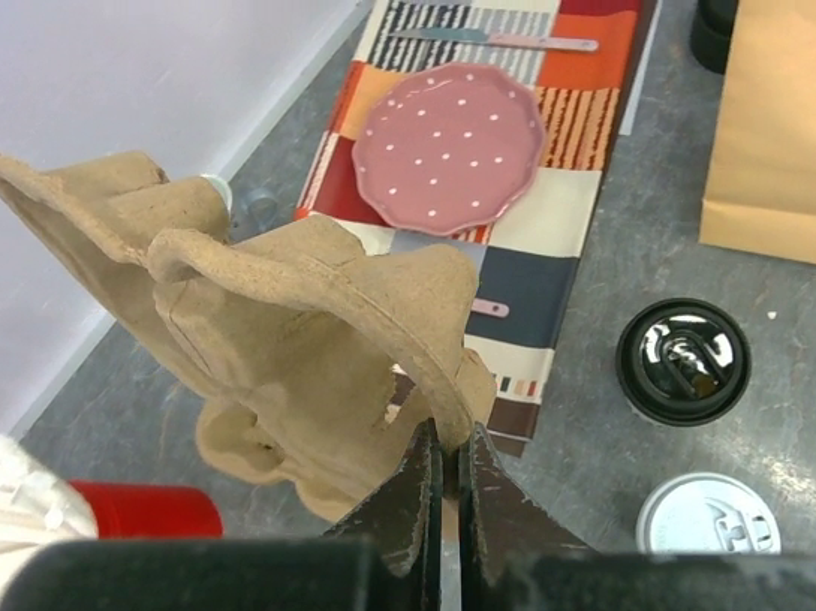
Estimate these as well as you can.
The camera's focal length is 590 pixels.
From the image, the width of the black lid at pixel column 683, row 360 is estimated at 8.7cm.
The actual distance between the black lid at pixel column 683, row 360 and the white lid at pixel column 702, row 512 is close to 10.2cm.
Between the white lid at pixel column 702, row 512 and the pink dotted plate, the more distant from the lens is the pink dotted plate.
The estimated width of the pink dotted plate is 19.3cm.
